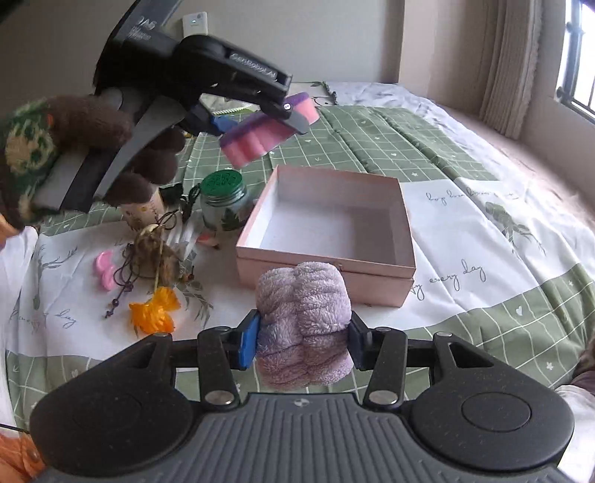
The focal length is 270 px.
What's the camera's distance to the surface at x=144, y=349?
74 millimetres
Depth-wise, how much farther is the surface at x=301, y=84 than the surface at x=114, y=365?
1126 millimetres
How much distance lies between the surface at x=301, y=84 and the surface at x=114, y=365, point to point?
1408 millimetres
